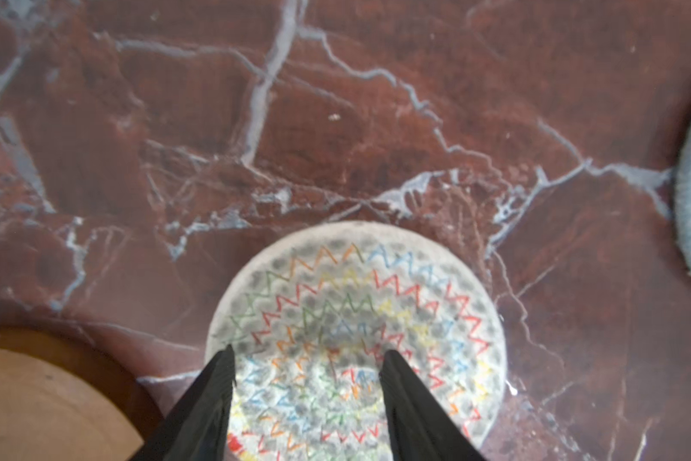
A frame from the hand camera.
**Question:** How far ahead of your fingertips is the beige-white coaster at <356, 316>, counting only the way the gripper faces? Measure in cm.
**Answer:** Looks like 0.9cm.

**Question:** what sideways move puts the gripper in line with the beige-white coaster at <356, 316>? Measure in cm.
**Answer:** 1.7cm right to line up with the beige-white coaster at <356, 316>.

